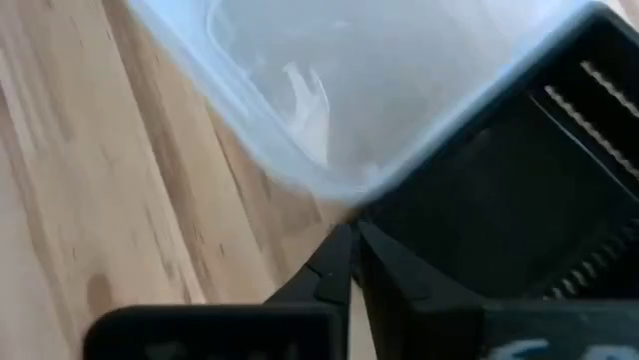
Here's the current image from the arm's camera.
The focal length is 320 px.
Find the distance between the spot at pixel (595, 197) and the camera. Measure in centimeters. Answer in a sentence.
That's 19.1 centimeters.
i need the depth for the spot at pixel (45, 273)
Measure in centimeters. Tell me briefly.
About 20.9 centimeters.
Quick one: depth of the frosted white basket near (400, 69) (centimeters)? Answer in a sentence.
It's about 21.3 centimeters away.
